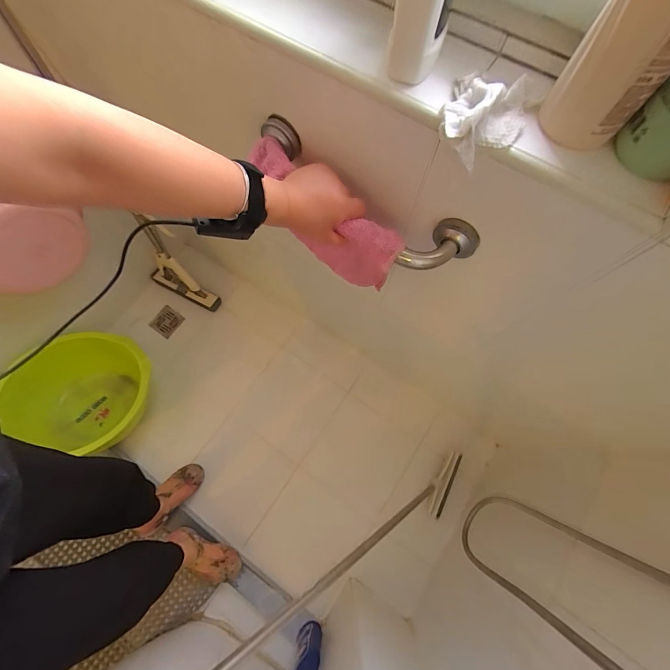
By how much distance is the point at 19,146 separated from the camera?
19.0 cm

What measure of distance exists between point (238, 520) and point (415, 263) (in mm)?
1084

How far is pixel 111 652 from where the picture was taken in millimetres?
954

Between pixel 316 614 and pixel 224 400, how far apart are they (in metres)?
0.774

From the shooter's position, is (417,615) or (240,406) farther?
(240,406)

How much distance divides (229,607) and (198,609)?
0.097m

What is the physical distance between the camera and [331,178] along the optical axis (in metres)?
0.394

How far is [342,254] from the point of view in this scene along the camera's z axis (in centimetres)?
49.3

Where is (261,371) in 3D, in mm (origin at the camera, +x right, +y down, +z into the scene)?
(-307, 154, 1343)

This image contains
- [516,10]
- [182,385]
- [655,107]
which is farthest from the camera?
[182,385]

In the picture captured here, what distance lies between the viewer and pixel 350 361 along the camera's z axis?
127.5 centimetres

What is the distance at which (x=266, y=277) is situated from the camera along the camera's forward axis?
52.51 inches

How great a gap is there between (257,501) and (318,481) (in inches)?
8.65

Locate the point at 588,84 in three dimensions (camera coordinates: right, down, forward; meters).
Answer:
(0.209, -0.207, 0.266)

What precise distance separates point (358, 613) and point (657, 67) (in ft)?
4.326

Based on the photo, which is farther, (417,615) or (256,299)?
(256,299)

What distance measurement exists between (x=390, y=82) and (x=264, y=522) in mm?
1214

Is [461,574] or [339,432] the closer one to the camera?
[461,574]

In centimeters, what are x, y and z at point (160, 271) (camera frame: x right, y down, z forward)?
(-71.6, -26.0, 132.3)

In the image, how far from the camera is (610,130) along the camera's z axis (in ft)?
0.882

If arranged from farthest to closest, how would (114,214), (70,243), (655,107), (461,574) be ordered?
(114,214) > (461,574) > (70,243) > (655,107)

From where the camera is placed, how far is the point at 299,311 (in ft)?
4.367

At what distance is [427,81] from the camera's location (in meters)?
0.316
